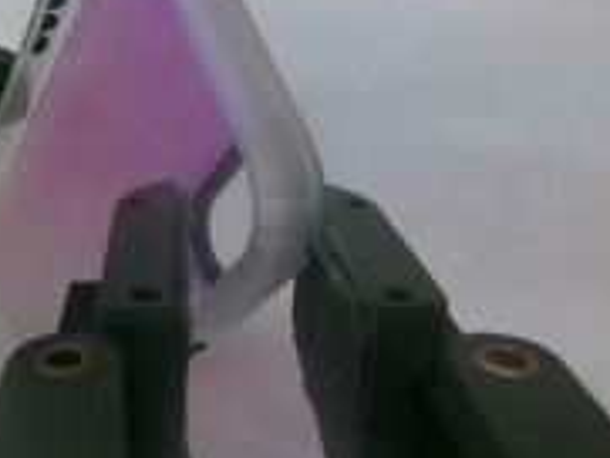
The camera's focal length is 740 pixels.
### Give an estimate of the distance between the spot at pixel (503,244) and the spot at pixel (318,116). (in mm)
They're about 70 millimetres apart.

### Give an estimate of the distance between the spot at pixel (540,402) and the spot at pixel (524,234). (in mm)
They're about 131 millimetres apart.

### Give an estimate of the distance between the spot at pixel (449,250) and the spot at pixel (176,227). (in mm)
They're about 122 millimetres apart.

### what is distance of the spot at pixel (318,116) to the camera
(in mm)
Roughly 234 millimetres from the viewpoint.

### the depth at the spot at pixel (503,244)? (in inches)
Looks like 7.7 inches.

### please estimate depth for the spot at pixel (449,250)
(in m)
Roughly 0.201 metres.

